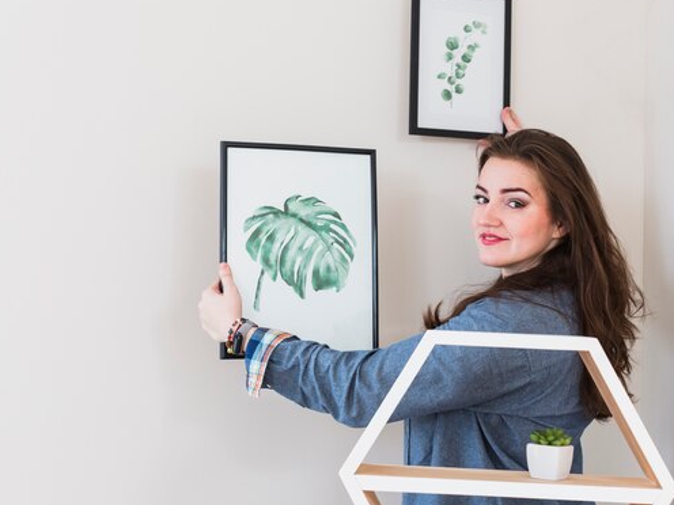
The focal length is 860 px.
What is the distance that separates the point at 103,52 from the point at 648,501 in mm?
1168

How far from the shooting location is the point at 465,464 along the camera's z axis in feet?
4.30

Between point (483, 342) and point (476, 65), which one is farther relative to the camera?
point (476, 65)

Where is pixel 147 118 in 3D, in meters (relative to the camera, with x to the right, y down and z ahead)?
(-0.35, -0.24, 1.58)

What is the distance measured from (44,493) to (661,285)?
1.24m

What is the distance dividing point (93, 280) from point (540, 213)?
786 millimetres

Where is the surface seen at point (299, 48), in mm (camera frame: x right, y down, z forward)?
(-72, -396, 1661)

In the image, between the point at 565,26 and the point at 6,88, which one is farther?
the point at 565,26

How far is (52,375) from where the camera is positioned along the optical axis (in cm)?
152

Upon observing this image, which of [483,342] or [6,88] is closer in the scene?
[483,342]

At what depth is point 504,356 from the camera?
1205 mm

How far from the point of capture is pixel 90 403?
1.53m

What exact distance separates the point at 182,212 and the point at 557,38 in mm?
870

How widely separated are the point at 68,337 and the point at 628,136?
3.97 ft

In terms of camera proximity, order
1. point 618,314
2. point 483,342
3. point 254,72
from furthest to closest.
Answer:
point 254,72 > point 618,314 > point 483,342

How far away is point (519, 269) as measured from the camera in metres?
1.42

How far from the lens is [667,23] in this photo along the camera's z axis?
5.74 feet

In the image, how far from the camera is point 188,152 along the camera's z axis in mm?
1595

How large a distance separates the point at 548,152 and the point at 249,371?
22.9 inches

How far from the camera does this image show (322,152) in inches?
60.3

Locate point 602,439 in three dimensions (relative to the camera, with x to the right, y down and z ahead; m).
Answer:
(0.55, 0.39, 1.77)

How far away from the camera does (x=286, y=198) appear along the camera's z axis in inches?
59.1

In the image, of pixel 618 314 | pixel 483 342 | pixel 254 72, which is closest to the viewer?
pixel 483 342
